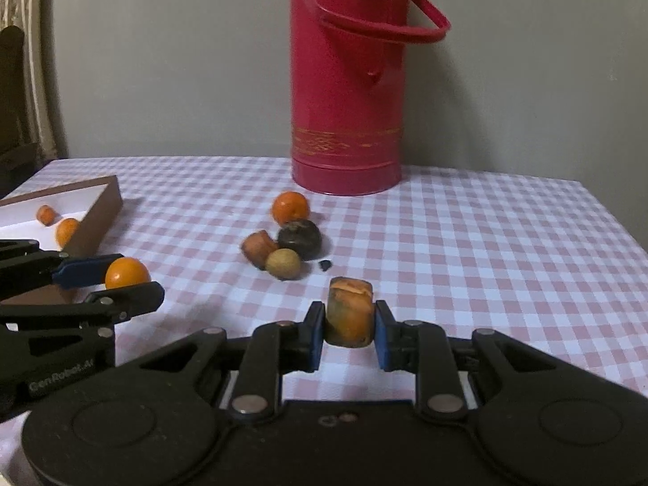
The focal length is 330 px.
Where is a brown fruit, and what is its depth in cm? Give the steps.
Pixel: (258, 244)
Endpoints: (248, 260), (270, 238)
Span in the image = √((270 − 248)² + (260 − 238)²) = 31 px
Real span ≈ 2.7 cm
Depth = focal length × real span / span in the image = 330 × 2.7 / 31 = 28.7 cm
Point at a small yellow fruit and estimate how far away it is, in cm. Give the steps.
Pixel: (283, 262)
Endpoints: (266, 264), (300, 264)
Span in the image = 300 − 266 = 34 px
Real span ≈ 2.9 cm
Depth = focal length × real span / span in the image = 330 × 2.9 / 34 = 28.1 cm
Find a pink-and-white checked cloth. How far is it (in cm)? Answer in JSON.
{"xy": [529, 258], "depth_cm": 30.1}
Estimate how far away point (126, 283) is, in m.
0.161
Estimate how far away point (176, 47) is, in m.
0.477
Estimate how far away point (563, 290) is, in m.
0.258
